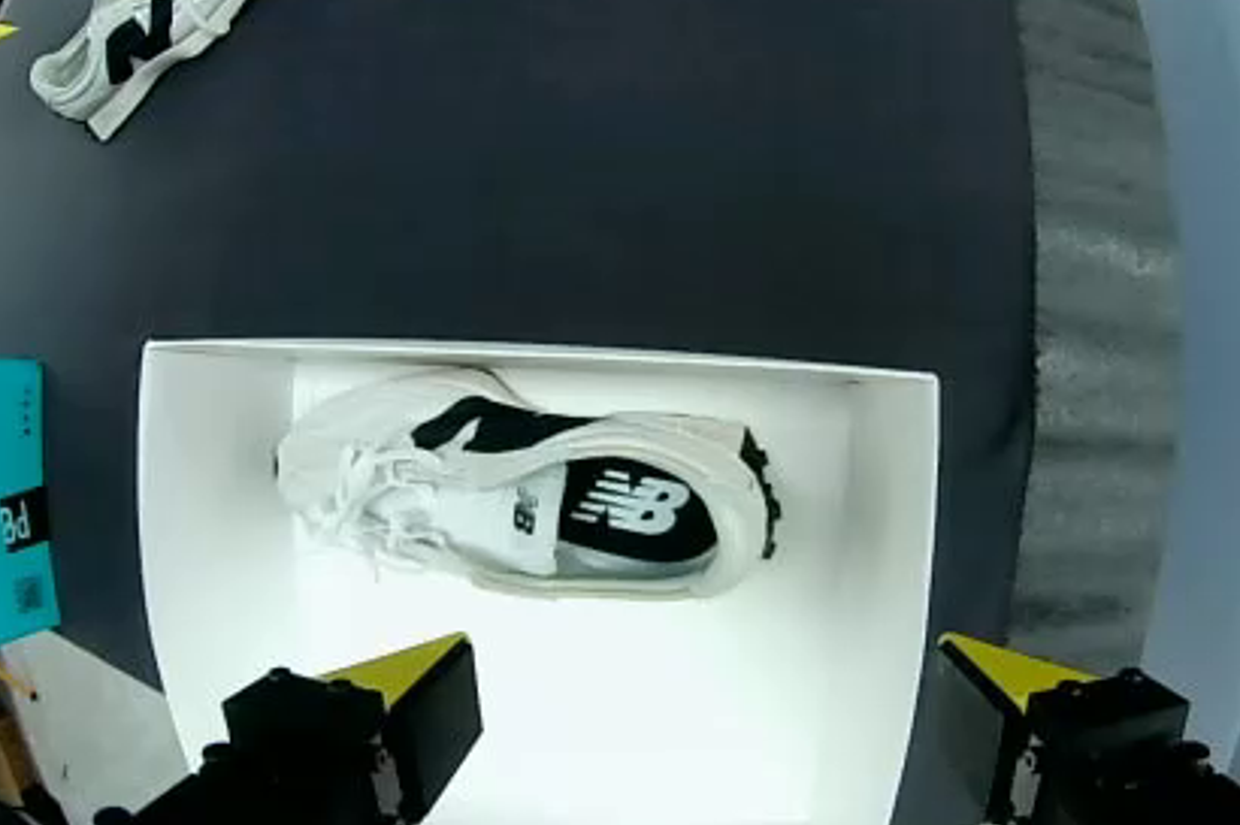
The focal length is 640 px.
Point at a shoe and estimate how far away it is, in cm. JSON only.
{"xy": [427, 472], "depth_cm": 28.8}
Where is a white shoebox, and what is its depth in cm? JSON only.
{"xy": [669, 799], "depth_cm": 36.6}
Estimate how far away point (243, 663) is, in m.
0.30
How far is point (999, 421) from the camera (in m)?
0.36
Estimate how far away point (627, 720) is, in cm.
36.6
